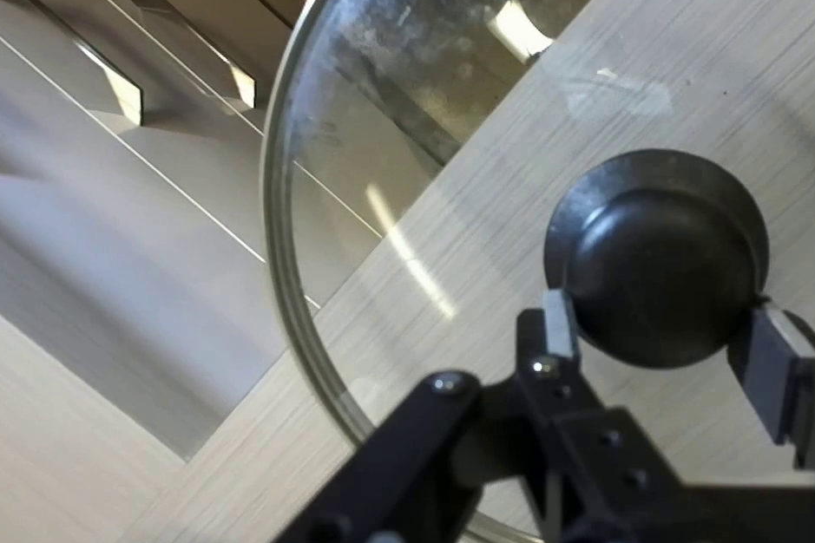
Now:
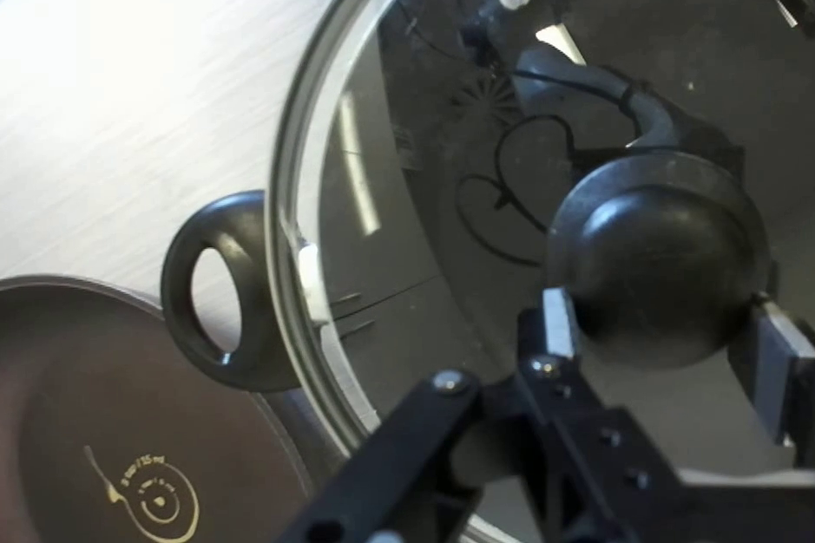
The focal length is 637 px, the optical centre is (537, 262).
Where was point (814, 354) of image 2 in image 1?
on the gripper
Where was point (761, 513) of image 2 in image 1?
on the gripper
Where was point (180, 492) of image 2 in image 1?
out of view
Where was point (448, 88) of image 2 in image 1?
out of view
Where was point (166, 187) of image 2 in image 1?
hidden
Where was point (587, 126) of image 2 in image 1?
out of view
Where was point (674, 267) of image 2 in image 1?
moved
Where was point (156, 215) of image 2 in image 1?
hidden
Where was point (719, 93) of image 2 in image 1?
out of view
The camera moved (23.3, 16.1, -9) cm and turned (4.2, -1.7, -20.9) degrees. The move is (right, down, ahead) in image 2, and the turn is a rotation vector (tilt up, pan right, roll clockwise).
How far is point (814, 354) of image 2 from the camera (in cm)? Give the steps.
Same point in image 1: it moves with the camera, so can't triangulate
Depth by eye ≈ 13.4 cm
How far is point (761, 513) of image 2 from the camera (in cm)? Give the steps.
Same point in image 1: it moves with the camera, so can't triangulate
Depth by eye ≈ 9.2 cm
